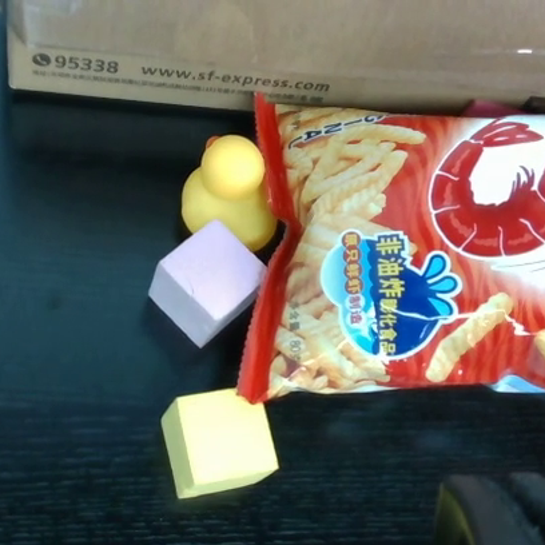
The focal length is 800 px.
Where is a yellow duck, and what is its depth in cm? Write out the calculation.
Location: (225, 190)
Opposite edges: (225, 223), (249, 141)
Size in the image = sqrt((249 - 225)**2 + (223 - 141)**2) = 85 px
Real size ~ 3.8 cm
Depth = focal length * real size / size in the image = 800 * 3.8 / 85 = 35.8 cm
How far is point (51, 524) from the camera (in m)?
0.324
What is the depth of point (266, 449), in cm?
31.8
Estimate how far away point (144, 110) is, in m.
0.409
